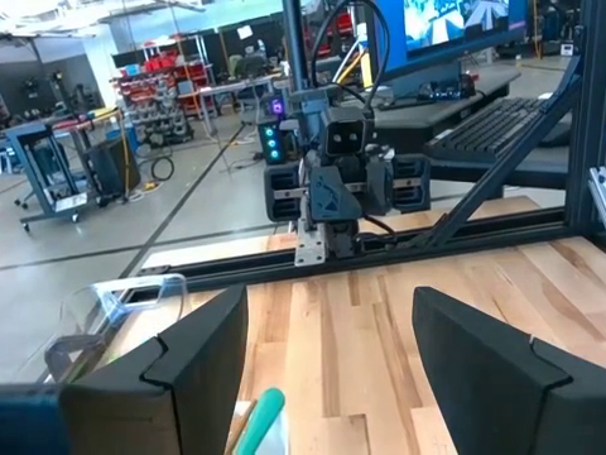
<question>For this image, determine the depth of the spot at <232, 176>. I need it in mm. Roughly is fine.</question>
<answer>4223</answer>
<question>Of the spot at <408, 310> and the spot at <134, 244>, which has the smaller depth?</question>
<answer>spot at <408, 310></answer>
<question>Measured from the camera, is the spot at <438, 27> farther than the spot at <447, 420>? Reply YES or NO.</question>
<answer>YES</answer>
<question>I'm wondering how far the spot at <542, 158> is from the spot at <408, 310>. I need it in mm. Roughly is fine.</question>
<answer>464</answer>
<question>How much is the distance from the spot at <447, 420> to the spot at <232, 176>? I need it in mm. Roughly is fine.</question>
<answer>4242</answer>
